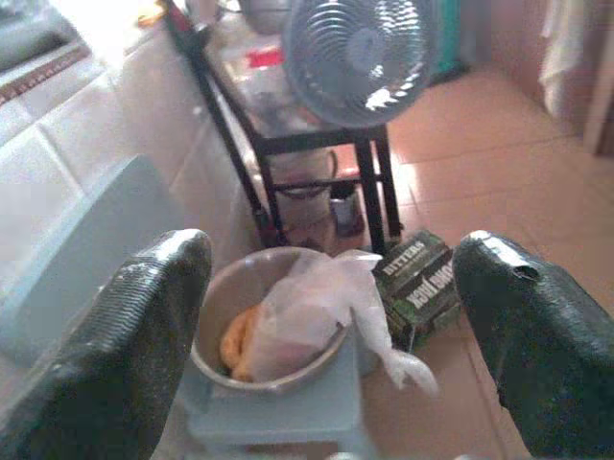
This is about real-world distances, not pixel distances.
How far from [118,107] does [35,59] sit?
15.1 cm

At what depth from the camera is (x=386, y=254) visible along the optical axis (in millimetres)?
944

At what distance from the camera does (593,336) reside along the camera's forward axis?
5.8 cm

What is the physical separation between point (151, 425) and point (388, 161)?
3.388 ft

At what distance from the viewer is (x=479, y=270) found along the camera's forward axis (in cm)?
8.6

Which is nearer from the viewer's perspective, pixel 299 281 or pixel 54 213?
pixel 54 213

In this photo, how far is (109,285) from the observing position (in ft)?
0.225

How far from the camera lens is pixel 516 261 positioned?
2.97 inches

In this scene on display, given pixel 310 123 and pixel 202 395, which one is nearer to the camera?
pixel 202 395

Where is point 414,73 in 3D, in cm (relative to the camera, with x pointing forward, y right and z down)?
(60.6, 16.1, -24.3)

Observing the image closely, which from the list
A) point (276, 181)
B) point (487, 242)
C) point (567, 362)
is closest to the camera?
point (567, 362)

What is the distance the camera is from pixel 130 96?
26.43 inches

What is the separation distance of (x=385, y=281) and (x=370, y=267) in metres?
0.325

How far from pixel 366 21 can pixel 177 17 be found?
1.565 feet

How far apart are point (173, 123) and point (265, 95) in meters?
0.244

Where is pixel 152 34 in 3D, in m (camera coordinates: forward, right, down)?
(0.774, -0.316, -0.387)

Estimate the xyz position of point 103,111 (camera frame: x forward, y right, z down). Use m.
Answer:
(0.589, -0.314, -0.179)

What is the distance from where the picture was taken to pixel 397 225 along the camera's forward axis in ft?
3.898

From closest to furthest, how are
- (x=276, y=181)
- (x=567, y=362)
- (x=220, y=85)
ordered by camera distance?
(x=567, y=362)
(x=220, y=85)
(x=276, y=181)

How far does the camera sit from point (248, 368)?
1.982 feet

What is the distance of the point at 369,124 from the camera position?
0.634 meters

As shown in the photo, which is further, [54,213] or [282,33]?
[282,33]
